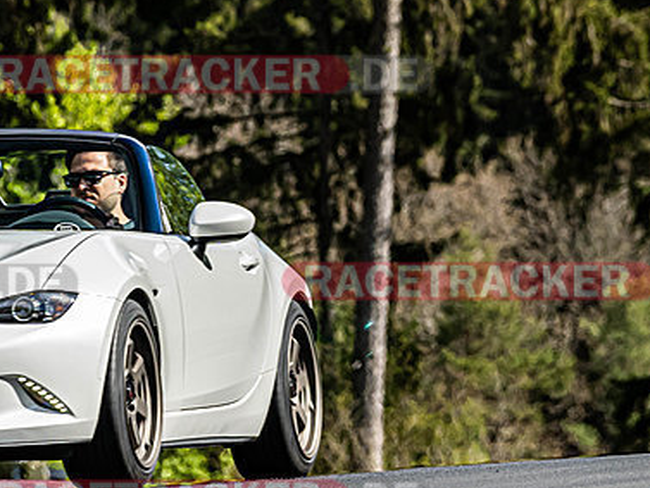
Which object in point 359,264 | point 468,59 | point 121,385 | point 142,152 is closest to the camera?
point 121,385

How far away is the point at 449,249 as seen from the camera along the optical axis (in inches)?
2804

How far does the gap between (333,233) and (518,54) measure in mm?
12911

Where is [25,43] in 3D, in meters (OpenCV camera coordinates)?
(-3.85, -2.57, 56.37)

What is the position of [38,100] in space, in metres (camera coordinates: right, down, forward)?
(-3.77, -1.88, 57.71)

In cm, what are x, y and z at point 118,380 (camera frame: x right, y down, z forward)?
(-84, 55, 1771)

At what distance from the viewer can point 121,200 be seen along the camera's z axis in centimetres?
2053

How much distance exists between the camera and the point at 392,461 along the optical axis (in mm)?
62448

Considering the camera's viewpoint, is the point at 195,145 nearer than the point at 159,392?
No

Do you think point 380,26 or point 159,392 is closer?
point 159,392

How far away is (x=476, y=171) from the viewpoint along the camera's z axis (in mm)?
75648

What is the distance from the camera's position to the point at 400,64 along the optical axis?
66062 millimetres

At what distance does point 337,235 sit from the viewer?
71.2 m

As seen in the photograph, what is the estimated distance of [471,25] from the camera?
68.2 meters

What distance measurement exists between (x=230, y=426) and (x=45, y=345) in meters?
3.31

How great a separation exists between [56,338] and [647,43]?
4083 centimetres

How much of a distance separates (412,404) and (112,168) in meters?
45.2

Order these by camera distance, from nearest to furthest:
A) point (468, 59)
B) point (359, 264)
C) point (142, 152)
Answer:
point (142, 152)
point (359, 264)
point (468, 59)

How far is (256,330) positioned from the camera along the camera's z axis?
69.6 feet

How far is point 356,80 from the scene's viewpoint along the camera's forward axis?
224 ft

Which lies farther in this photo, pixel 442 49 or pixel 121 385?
pixel 442 49

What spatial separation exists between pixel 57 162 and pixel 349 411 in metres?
16.6

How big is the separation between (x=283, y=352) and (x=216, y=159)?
4952 cm
